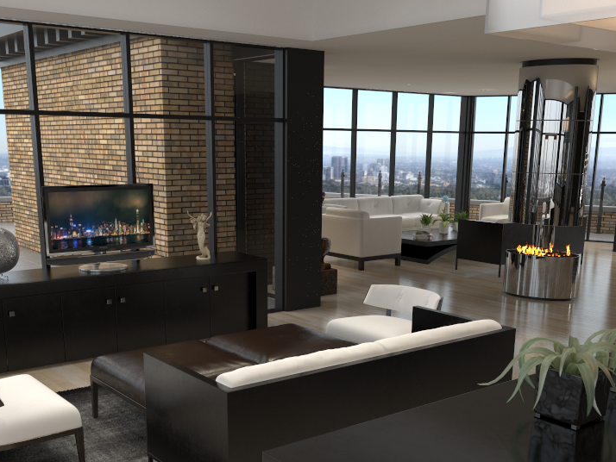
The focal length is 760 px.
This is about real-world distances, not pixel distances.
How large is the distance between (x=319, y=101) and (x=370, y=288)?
109 inches

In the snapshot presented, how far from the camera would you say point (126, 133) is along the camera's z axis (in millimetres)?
7133

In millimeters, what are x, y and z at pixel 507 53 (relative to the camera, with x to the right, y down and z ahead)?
(2116, -1852, 8435)

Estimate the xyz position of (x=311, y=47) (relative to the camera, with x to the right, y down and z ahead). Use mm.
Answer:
(39, -1832, 8067)

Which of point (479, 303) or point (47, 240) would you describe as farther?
point (479, 303)

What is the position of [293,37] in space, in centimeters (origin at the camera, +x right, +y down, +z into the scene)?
(-13, -177, 740)

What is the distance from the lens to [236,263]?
278 inches

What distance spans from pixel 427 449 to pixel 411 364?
215cm

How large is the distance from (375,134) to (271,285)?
675 cm

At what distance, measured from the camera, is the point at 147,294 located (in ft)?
21.7

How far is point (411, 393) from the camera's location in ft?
13.1

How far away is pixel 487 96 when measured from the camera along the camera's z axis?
51.3ft

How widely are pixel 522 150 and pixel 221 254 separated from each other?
155 inches

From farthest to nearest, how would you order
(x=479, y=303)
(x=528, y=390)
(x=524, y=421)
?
(x=479, y=303) → (x=528, y=390) → (x=524, y=421)

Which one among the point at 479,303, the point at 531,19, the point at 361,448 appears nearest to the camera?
the point at 531,19

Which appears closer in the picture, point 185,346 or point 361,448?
point 361,448

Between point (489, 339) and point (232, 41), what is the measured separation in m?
4.49

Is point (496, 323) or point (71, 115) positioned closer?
point (496, 323)

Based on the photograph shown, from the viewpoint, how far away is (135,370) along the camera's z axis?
454cm

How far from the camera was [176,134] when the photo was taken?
745 cm

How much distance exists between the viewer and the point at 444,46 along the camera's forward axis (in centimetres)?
790

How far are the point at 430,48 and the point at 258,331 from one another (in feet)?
13.0

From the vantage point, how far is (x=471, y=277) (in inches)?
421
